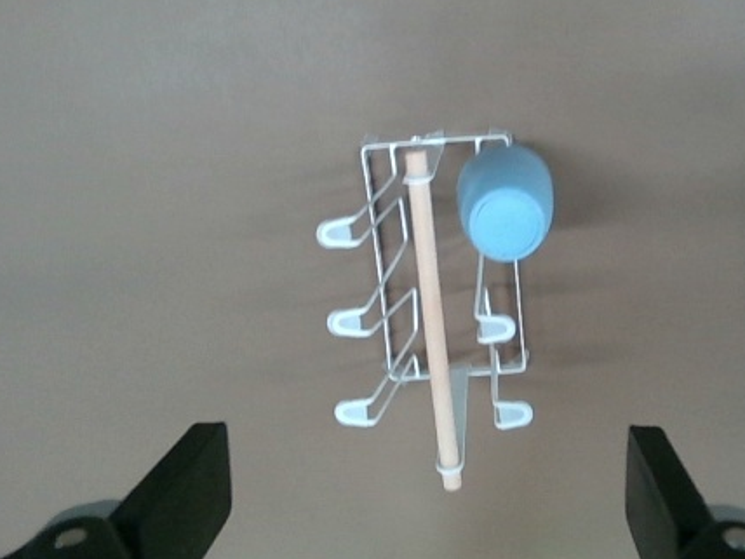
finger alignment to the wooden rod near column 420, row 178 = Left: 23mm, up: 59mm.
